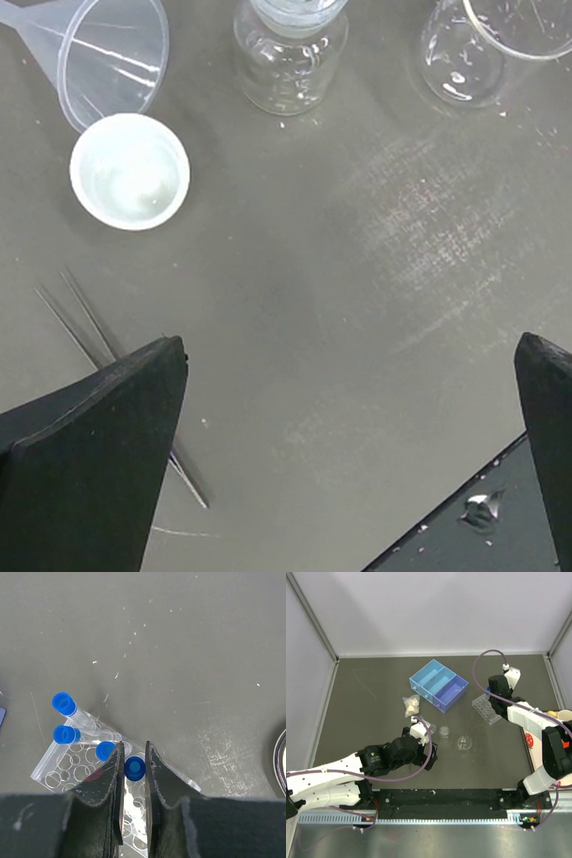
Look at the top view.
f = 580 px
width (the round dish at (x=130, y=170)) - 45 millimetres
range to the round dish at (x=130, y=170) - 233 millimetres
the small funnel at (x=102, y=34) distance to camera - 232 millimetres
